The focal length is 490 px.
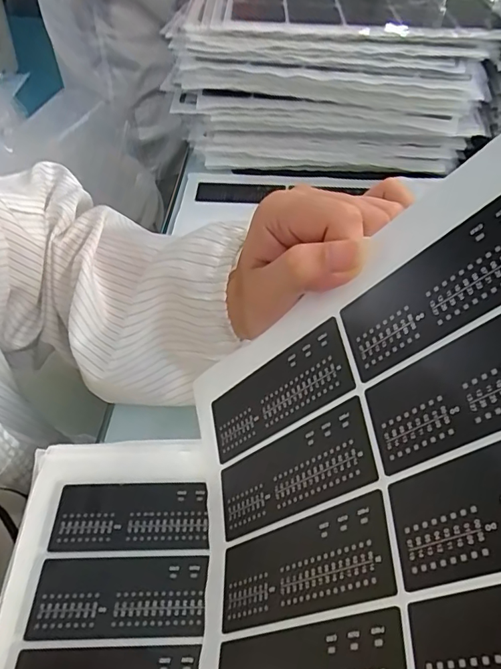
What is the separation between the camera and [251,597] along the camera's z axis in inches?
7.99

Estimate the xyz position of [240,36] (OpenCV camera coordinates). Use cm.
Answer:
(-0.8, -27.1, 46.1)

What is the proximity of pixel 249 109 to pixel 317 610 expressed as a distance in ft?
1.564

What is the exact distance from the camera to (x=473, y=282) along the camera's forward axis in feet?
0.548

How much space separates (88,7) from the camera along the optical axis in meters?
0.993

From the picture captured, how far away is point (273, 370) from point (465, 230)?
107 mm

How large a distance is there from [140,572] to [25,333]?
0.214m

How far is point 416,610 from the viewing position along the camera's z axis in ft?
0.473

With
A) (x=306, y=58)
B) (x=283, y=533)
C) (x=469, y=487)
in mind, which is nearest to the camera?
(x=469, y=487)

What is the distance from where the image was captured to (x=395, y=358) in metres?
0.187

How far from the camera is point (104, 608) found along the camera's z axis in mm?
227

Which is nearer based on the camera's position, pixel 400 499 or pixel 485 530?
pixel 485 530

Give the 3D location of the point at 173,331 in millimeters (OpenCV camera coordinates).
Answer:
(-44, -1, 284)

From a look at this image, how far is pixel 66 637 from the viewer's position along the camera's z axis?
0.721 ft

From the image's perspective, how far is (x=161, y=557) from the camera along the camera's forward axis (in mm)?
242

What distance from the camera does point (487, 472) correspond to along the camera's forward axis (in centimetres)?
14.5

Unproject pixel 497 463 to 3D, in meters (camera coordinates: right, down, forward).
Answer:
(0.075, 0.039, 0.143)

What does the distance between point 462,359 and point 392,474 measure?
0.157ft

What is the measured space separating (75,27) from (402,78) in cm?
83.3

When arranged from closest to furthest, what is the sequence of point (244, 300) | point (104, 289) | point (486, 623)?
point (486, 623) → point (244, 300) → point (104, 289)

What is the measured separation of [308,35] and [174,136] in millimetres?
692

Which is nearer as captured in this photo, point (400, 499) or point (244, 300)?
point (400, 499)

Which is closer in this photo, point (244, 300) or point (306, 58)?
point (244, 300)
